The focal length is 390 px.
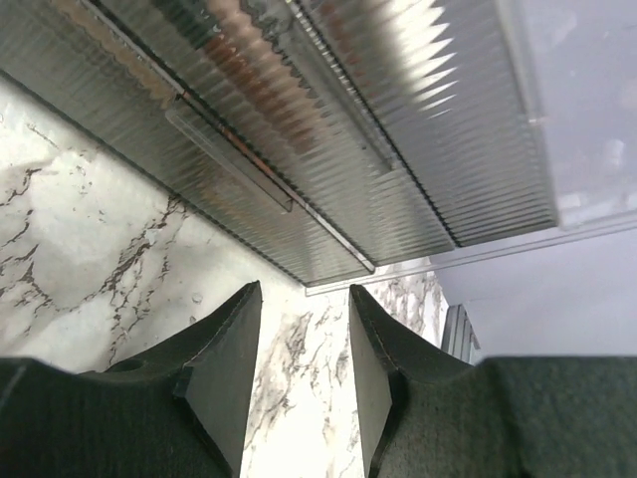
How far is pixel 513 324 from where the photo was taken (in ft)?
1.965

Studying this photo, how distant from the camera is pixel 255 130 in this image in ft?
0.503

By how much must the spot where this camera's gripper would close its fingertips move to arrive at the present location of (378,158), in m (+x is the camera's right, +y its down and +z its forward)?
(0.030, -0.054, 0.013)

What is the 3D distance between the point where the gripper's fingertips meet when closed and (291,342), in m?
0.109

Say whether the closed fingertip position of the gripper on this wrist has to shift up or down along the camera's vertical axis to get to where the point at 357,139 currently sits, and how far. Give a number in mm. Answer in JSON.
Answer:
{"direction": "up", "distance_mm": 60}

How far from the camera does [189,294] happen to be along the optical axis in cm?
19.1

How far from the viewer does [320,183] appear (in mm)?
179

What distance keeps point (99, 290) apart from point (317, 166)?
4.01 inches

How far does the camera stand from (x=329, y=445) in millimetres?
257

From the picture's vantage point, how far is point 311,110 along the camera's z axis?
0.142 metres

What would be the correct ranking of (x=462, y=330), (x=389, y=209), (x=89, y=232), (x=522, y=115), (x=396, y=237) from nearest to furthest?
(x=522, y=115) → (x=89, y=232) → (x=389, y=209) → (x=396, y=237) → (x=462, y=330)

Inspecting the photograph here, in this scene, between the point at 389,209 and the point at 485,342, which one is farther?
the point at 485,342

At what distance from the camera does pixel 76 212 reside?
15.4 centimetres

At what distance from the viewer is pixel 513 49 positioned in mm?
119

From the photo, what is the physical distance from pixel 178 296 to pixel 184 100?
0.090 m

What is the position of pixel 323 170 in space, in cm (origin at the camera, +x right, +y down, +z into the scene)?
(0.1, -3.2, 17.1)

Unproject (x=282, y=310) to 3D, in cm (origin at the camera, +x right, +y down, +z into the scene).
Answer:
(-2.5, 4.2, 24.8)

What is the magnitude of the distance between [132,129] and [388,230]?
13.0 centimetres

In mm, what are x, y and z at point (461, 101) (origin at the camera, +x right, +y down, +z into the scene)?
(48, -49, 133)

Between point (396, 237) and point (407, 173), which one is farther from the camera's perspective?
point (396, 237)

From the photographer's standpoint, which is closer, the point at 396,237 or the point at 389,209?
the point at 389,209

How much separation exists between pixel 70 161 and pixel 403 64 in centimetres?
13.4

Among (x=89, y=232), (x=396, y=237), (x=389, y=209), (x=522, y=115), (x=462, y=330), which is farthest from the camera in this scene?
(x=462, y=330)

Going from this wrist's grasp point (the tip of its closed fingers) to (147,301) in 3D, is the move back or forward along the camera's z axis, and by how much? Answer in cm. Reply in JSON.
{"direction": "forward", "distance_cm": 2.2}

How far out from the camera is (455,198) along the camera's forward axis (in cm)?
18.0

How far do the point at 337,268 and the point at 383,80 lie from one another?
0.446ft

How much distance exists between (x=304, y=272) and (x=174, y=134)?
4.93 inches
